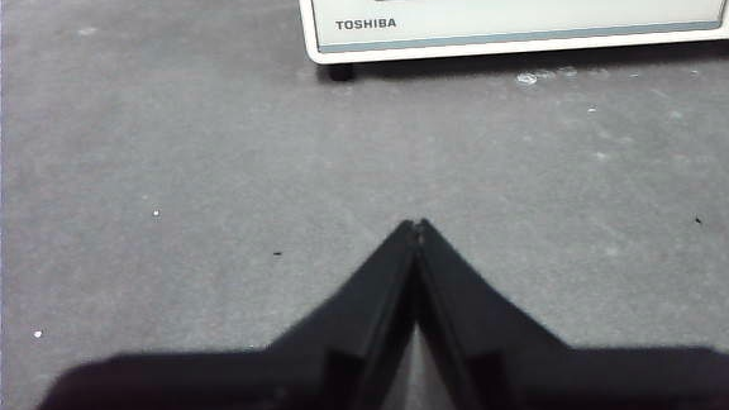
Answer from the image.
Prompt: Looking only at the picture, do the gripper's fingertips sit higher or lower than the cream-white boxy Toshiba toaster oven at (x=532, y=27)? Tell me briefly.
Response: The gripper's fingertips are lower in the picture.

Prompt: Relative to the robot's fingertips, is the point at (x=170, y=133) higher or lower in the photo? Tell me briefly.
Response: The point at (x=170, y=133) is higher in the photo.

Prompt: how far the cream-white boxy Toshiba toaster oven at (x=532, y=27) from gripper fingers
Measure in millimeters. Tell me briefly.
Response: The fingertips are 312 mm from the cream-white boxy Toshiba toaster oven at (x=532, y=27).

